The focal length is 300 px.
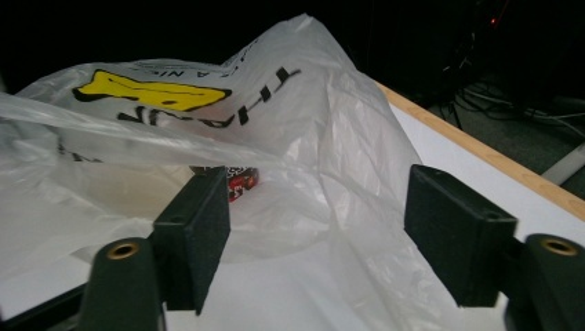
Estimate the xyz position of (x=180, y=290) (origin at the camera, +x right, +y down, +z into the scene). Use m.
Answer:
(-0.026, 0.030, 0.070)

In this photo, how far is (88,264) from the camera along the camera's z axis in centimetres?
24.1

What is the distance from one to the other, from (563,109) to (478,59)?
489 millimetres

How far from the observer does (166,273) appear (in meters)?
0.07

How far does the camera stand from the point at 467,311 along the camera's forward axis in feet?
0.74

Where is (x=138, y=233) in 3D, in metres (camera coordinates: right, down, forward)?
(-0.131, 0.059, 0.255)

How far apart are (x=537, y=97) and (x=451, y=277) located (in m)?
1.96

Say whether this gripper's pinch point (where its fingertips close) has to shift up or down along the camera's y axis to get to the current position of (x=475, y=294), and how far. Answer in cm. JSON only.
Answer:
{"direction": "down", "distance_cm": 2.5}

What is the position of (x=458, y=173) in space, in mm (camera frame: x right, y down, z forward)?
(180, 8, 322)

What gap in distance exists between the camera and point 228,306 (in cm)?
22.1

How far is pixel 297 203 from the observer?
286mm

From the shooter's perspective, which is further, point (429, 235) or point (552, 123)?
point (552, 123)

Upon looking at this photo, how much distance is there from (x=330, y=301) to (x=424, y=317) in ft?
0.23

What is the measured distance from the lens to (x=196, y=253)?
71mm

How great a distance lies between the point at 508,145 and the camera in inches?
53.94

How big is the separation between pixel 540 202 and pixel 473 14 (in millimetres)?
1435

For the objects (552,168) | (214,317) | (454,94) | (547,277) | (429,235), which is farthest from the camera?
(454,94)

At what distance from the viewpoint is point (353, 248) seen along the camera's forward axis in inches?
10.12

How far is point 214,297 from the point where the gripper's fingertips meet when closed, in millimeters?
161

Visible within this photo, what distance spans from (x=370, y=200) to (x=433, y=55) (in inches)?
54.19

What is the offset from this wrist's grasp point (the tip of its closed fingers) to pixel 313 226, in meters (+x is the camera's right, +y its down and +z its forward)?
(0.011, 0.049, 0.158)

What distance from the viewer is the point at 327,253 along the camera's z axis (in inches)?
10.02

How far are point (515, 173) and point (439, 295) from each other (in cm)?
20.7

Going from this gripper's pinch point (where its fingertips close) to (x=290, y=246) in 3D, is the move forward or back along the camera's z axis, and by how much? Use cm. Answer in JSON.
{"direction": "forward", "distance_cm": 14.5}

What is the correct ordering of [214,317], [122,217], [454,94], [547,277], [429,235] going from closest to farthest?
[547,277], [429,235], [214,317], [122,217], [454,94]

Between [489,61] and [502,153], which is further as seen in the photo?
[489,61]

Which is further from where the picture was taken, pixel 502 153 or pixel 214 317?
pixel 502 153
